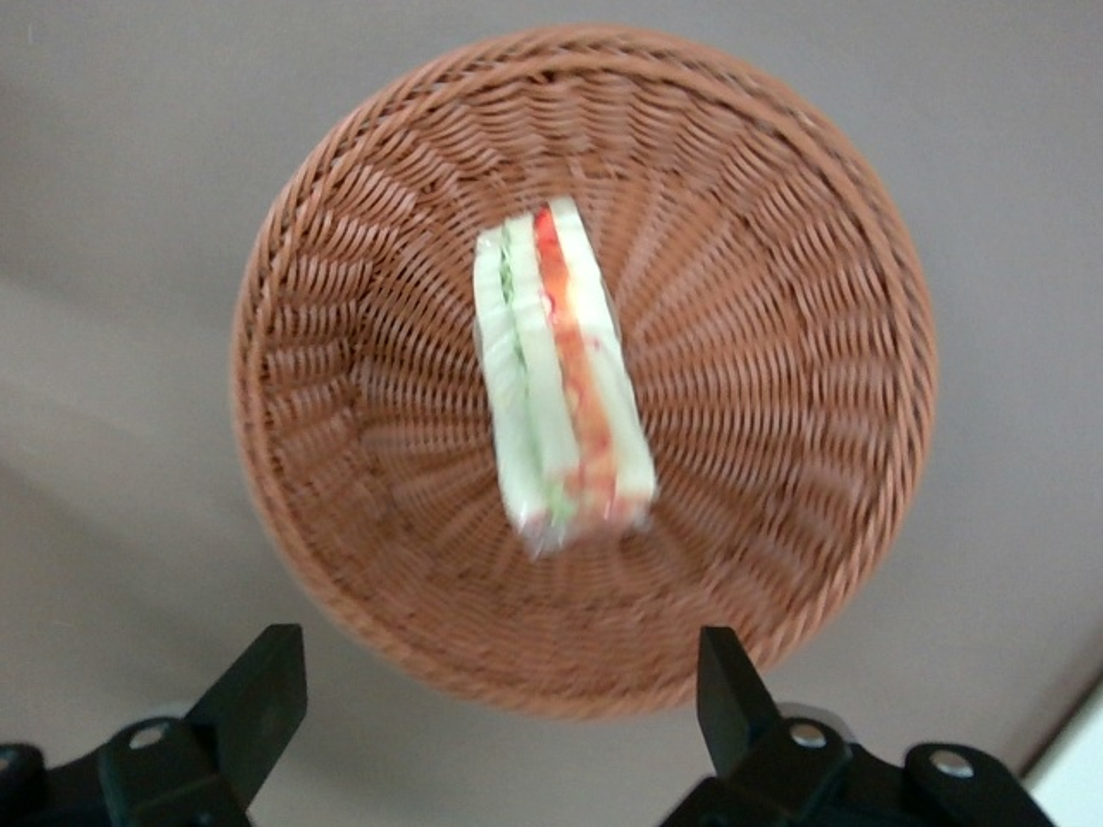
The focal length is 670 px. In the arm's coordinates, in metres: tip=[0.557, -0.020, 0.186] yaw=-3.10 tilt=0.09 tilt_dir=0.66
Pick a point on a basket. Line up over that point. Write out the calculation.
Basket: pixel (764, 276)
Where the gripper would land: (527, 553)
Offset right in the image: about 0.098 m
Offset up in the image: about 0.084 m
Image right, in the arm's axes = (cos(yaw), sin(yaw)) = (cos(-3.10), sin(-3.10)) = (-0.999, -0.042)
Image up, in the arm's axes = (-sin(yaw), cos(yaw)) = (0.042, -0.999)
Move = offset right * image right + offset up * image up = 0.098 * (-0.999, -0.042) + 0.084 * (0.042, -0.999) = (-0.094, -0.088) m
New position = tip + move = (0.557, -0.020) + (-0.094, -0.088) = (0.463, -0.108) m
Distance to move = sqrt((-0.094)^2 + (-0.088)^2) = 0.129 m
Lined up already (within 0.02 m)? 0.129 >= 0.02, so no
